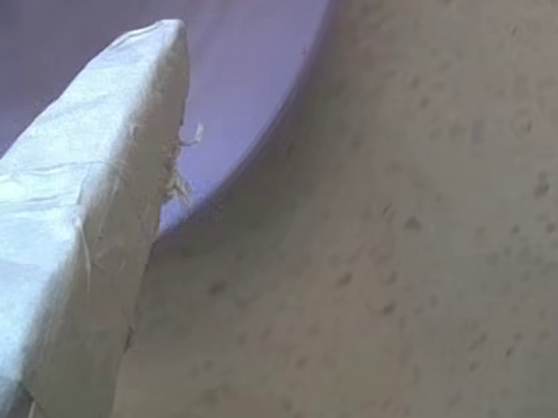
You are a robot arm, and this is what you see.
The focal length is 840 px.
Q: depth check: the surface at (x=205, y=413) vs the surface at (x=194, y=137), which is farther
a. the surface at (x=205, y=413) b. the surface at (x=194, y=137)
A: a
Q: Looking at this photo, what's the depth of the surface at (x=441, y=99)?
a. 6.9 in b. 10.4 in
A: a
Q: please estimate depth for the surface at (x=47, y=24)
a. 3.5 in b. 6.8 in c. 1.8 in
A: b
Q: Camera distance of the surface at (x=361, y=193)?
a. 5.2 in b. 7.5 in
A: b
